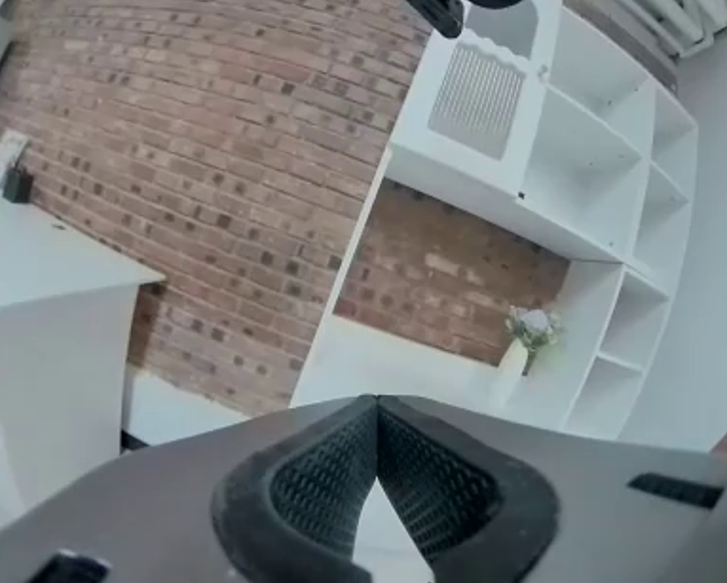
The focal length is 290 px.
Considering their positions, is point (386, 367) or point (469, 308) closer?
point (386, 367)

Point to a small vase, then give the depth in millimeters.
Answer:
(513,367), 782 millimeters

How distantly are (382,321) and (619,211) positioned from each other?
31.07 inches

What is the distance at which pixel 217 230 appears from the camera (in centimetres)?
82.2

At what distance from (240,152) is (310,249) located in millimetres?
378

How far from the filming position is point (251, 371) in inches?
35.76

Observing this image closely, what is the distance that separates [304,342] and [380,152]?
640 millimetres

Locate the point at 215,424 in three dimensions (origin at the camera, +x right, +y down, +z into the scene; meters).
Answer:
(-0.518, 0.478, 0.925)

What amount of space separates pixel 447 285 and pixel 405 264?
0.154 metres

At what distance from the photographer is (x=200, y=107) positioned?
0.745 metres

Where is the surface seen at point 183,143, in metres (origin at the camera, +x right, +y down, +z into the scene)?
(-0.592, -0.463, 0.764)

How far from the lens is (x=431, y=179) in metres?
0.640

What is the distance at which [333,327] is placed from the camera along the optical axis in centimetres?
79.8

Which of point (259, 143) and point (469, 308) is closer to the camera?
point (259, 143)

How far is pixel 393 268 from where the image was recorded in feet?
2.863

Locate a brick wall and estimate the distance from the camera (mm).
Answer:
(202, 94), 737 mm

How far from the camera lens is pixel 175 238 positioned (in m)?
0.818

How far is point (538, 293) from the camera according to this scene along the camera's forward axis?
917 mm

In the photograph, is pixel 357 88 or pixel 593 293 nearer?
pixel 593 293
